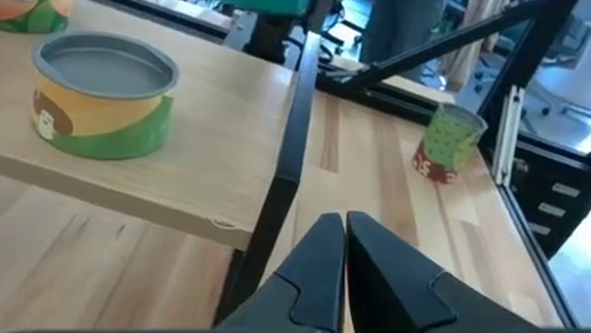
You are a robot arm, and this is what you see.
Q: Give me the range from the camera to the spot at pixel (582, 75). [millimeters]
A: 3886 millimetres
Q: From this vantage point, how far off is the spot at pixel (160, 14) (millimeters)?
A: 745 millimetres
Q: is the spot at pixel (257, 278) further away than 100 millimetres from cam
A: yes
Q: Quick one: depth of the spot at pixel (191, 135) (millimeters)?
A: 257 millimetres
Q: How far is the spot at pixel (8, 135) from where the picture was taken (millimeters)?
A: 211 millimetres
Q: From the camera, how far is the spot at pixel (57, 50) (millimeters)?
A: 228 millimetres
